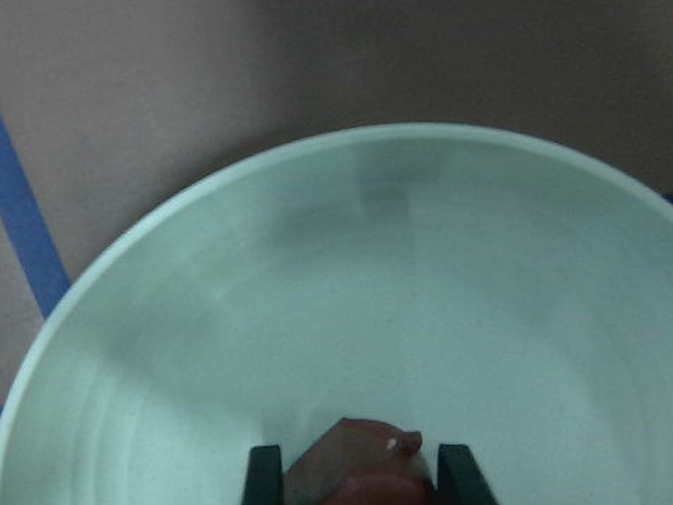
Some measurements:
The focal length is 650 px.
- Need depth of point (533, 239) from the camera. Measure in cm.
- 17.8 cm
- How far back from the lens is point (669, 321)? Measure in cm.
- 17.8 cm
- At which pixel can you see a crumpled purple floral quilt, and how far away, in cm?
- not found
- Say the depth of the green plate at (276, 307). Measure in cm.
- 18.2 cm
